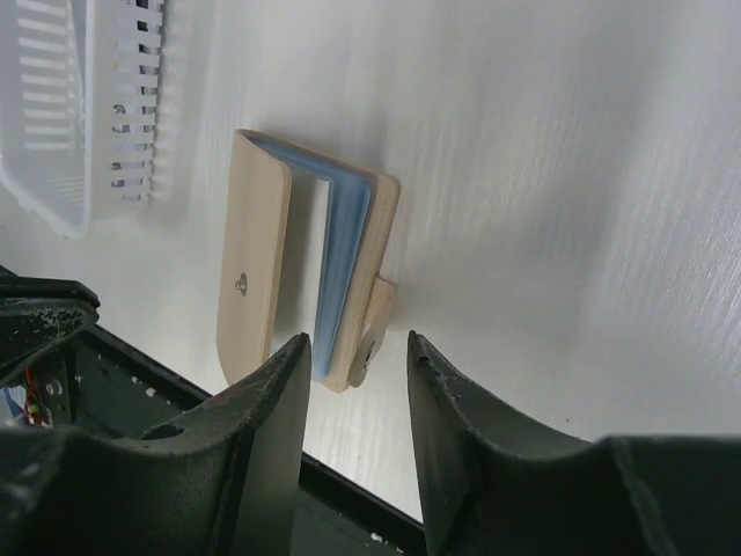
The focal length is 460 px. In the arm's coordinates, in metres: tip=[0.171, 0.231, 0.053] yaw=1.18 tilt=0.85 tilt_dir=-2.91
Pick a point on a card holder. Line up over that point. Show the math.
Card holder: at (351, 306)
Where the gripper would land: (417, 313)
Gap right in the picture: about -0.018 m
Gap up in the picture: about 0.004 m
Picture right, in the arm's axes = (cos(yaw), sin(yaw)) = (cos(1.18), sin(1.18)) = (0.381, 0.925)
Picture up, in the arm's axes = (-sin(yaw), cos(yaw)) = (-0.925, 0.381)
Move = gap right * picture right + gap up * picture up = -0.018 * (0.381, 0.925) + 0.004 * (-0.925, 0.381) = (-0.011, -0.015) m
Target = tip + move = (0.171, 0.231) + (-0.011, -0.015) = (0.160, 0.216) m
Distance to move = sqrt((-0.011)^2 + (-0.015)^2) = 0.019 m
Lined up before moving (within 0.02 m)? 0.019 < 0.02, so yes
